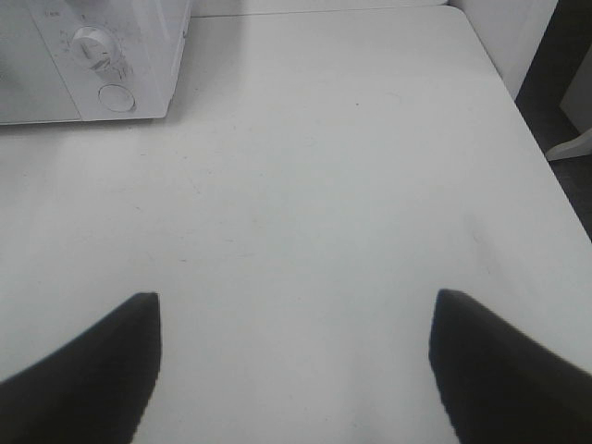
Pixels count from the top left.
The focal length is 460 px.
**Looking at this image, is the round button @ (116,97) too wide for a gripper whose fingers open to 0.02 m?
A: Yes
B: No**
A

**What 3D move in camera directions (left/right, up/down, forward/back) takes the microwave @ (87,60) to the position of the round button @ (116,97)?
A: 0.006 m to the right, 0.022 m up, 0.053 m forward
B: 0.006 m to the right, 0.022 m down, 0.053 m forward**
B

